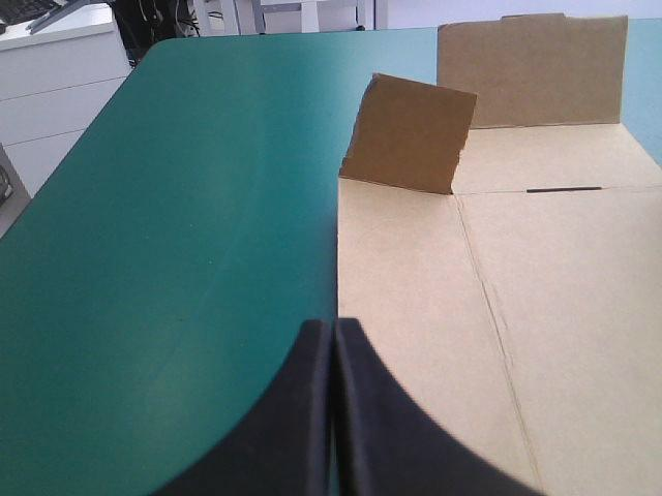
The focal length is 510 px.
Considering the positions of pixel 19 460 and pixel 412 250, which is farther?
pixel 412 250

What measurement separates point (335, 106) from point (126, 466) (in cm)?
40.4

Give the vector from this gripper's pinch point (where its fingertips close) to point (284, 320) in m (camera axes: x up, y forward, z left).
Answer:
(-0.033, 0.217, 0.029)

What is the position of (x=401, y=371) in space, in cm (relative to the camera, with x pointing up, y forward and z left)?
(-8.8, 30.2, -4.4)

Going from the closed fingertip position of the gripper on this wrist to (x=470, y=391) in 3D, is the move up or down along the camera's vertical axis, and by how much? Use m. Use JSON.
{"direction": "down", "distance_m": 0.064}

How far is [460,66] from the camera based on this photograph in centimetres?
46.4

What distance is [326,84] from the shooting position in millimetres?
606

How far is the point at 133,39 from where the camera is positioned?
219.4 cm

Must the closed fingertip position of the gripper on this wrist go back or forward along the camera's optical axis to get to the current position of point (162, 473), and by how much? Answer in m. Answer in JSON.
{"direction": "forward", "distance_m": 0.146}

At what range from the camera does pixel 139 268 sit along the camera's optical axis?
38.3cm

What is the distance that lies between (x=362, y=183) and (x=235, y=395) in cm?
21.3

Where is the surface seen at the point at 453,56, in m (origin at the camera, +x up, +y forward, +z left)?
(0.149, 0.458, -0.113)

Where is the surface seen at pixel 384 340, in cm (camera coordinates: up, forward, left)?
(-7.4, 31.8, -3.6)

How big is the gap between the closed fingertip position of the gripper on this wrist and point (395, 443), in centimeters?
5.1

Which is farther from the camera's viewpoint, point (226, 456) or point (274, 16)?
point (274, 16)

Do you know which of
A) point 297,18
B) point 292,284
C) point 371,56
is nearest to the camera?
point 292,284

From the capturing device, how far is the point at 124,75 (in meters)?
1.522

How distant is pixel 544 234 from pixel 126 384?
307 mm

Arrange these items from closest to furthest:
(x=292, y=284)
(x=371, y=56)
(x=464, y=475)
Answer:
(x=464, y=475) < (x=292, y=284) < (x=371, y=56)

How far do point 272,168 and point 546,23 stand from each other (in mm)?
272

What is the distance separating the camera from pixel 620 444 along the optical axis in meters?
0.264

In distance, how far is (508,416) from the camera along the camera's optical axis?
27.8cm

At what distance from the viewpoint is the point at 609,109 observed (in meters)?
0.487

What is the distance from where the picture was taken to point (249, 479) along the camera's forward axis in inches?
2.40

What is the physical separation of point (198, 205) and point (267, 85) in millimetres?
233

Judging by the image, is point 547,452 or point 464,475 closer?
point 464,475

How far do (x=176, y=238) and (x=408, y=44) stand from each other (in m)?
0.435
